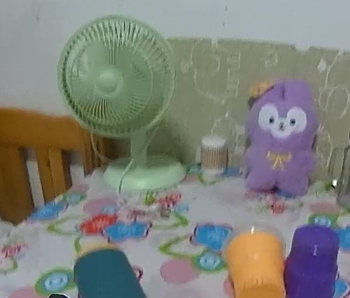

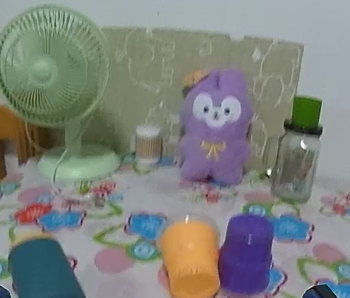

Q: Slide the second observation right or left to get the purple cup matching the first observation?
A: right
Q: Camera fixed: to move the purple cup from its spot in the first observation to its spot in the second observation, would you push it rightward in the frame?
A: no
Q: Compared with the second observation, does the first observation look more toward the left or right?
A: left
